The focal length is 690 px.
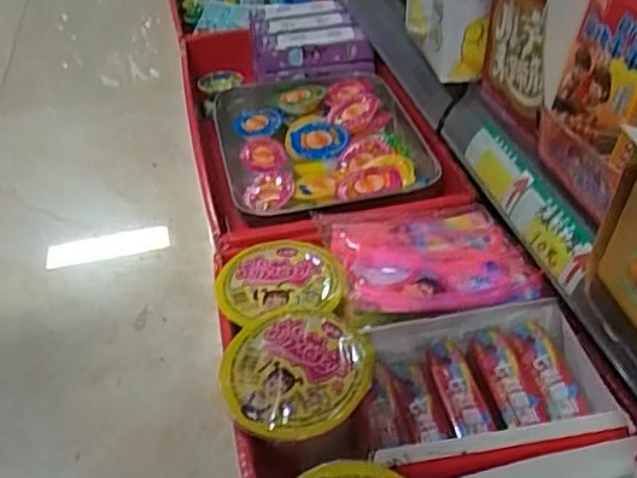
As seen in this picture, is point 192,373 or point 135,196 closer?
point 192,373

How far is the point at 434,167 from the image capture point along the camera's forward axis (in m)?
0.642

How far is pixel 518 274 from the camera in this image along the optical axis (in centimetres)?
50.3

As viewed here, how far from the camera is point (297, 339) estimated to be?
44.1cm

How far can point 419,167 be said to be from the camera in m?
0.661

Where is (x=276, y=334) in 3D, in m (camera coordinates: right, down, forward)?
(-0.027, 0.062, 0.444)

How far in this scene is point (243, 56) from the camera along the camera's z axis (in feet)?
2.807

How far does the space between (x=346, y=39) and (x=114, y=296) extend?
15.60 inches

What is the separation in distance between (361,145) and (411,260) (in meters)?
0.225

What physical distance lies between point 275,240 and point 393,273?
10.0cm

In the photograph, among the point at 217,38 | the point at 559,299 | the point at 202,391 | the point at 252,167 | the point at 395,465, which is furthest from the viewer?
the point at 217,38

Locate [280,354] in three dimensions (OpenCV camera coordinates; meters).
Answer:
(-0.024, 0.073, 0.433)

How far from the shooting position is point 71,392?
575mm

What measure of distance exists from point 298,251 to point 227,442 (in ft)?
0.508

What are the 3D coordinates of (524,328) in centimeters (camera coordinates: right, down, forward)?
(14.1, 6.2, 47.4)

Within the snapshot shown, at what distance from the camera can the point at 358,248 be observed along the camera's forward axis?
0.502 meters

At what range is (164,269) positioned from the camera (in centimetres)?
70.9

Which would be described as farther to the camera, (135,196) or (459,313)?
(135,196)

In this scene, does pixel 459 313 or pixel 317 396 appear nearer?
pixel 317 396

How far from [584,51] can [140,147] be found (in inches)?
24.68

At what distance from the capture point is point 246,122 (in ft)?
2.556

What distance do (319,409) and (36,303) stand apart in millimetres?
389

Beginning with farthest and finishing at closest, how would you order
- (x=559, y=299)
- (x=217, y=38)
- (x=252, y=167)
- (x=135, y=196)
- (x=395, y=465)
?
(x=217, y=38)
(x=135, y=196)
(x=252, y=167)
(x=559, y=299)
(x=395, y=465)
